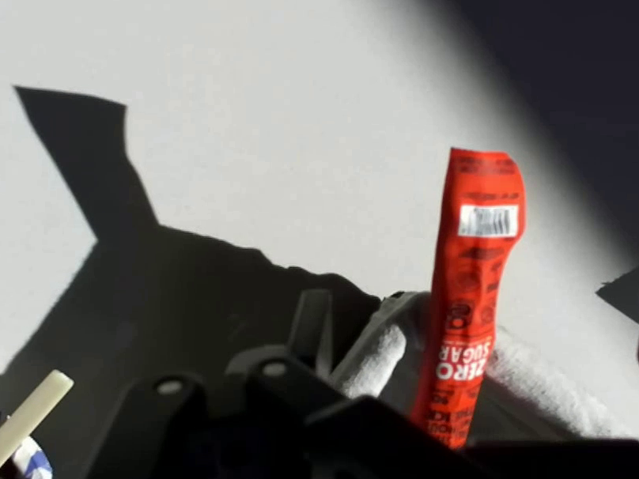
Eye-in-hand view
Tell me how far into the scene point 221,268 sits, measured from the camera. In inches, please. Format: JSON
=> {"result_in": 11.9}
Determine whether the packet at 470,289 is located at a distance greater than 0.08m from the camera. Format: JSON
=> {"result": true}
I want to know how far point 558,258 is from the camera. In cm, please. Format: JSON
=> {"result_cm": 31.4}
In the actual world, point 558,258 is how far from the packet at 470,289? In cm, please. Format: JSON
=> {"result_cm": 14.0}
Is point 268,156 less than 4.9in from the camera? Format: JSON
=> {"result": false}
